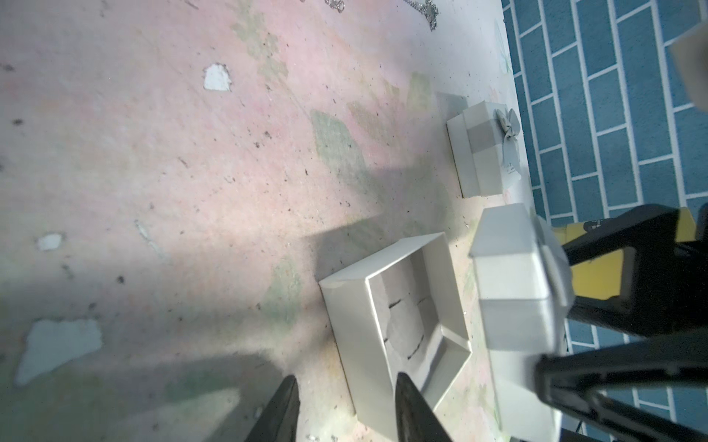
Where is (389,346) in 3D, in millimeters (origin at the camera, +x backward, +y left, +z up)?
(-131, -23, -54)

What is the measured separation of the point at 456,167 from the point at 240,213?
0.210 meters

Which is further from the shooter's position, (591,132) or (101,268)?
(591,132)

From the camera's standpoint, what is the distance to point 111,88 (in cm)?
7.5

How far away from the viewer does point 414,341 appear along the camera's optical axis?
14.7 cm

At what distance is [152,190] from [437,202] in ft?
0.612

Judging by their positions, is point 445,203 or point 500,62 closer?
point 445,203

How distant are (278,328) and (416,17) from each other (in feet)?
0.837

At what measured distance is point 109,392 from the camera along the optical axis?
0.222 ft

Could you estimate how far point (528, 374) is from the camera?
9.2 centimetres

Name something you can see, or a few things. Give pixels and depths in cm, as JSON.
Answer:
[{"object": "lid", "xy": [513, 275], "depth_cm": 8.3}]

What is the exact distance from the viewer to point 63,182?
2.60 inches

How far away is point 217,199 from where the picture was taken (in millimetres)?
91

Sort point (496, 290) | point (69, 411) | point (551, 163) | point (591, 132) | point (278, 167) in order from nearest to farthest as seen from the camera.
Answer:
point (69, 411) → point (496, 290) → point (278, 167) → point (591, 132) → point (551, 163)

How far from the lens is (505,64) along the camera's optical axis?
1.355 feet

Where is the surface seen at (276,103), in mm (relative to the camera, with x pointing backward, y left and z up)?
(-112, 32, 56)

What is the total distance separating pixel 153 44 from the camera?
8.3 centimetres

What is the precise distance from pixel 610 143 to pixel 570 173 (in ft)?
0.206
